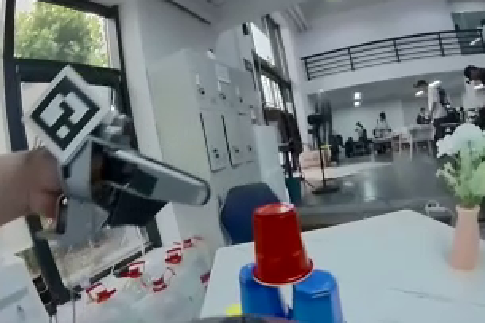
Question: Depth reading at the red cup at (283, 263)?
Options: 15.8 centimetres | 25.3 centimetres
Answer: 25.3 centimetres

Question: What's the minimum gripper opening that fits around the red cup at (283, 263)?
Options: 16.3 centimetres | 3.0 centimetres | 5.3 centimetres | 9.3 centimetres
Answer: 5.3 centimetres

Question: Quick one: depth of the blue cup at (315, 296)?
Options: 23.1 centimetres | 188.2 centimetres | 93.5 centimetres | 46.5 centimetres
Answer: 23.1 centimetres

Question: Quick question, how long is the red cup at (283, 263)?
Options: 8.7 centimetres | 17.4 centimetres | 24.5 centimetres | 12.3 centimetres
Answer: 8.7 centimetres

